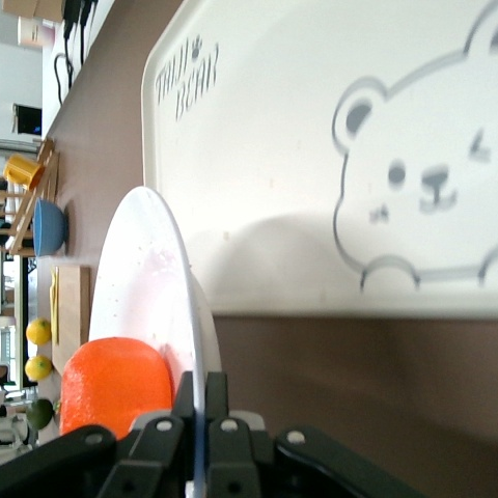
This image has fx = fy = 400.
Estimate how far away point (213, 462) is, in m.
0.10
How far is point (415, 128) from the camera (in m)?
0.17
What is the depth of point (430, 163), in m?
0.17
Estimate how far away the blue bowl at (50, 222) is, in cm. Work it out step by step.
Real size ≈ 11.5 cm
Edges: (50, 202), (50, 254)
Size in the image = 254 - 202 = 52 px
Depth = focal length * real size / size in the image = 400 * 11.5 / 52 = 88.5 cm
